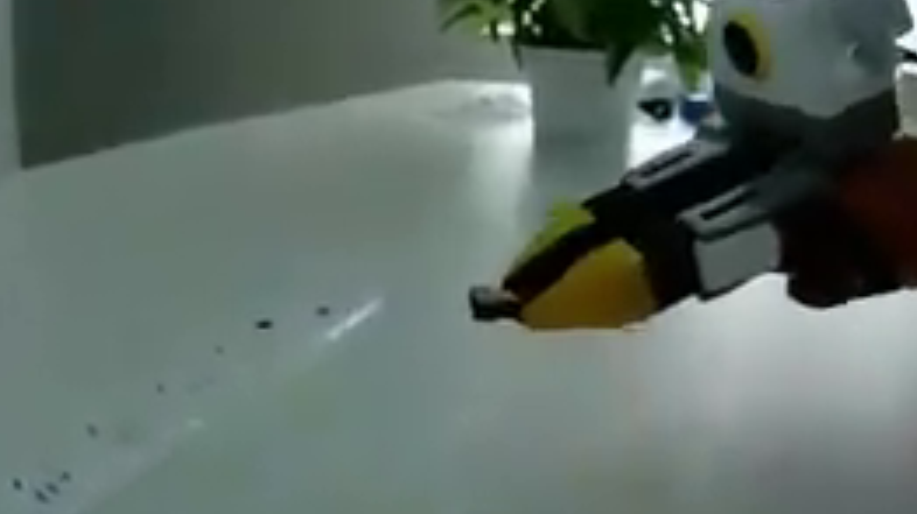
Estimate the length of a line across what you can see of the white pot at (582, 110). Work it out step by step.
Physical size: about 12.2 cm
Edges: (530, 94), (631, 101)
Size in the image = sqrt((631 - 530)^2 + (101 - 94)^2) = 101 px
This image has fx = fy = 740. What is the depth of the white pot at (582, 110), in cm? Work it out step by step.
Depth = focal length * physical size / size in the image = 740 * 12.2 / 101 = 89.4 cm
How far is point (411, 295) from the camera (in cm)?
41.9
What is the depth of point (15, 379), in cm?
30.0
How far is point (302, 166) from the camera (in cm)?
78.0
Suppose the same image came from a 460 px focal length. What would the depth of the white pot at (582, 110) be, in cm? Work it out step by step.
Depth = focal length * physical size / size in the image = 460 * 12.2 / 101 = 55.6 cm
